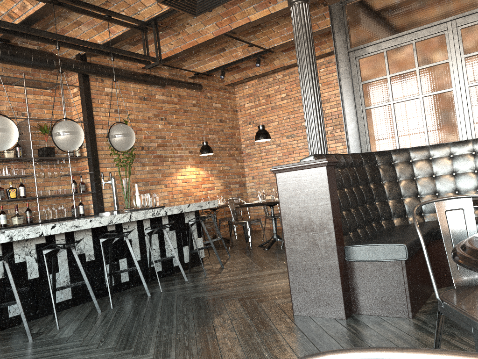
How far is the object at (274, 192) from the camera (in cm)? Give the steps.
Endpoints: (274, 187), (275, 200)
Physical size ~ 22.3 cm
Apparent size = sqrt((275 - 274)**2 + (200 - 187)**2) = 13 px
Focal length ~ 410 px
Depth = focal length * physical size / apparent size = 410 * 22.3 / 13 = 703.3 cm
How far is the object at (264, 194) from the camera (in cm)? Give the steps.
Endpoints: (263, 189), (264, 201)
Physical size ~ 20.4 cm
Apparent size = sqrt((264 - 263)**2 + (201 - 189)**2) = 12 px
Depth = focal length * physical size / apparent size = 410 * 20.4 / 12 = 697.0 cm
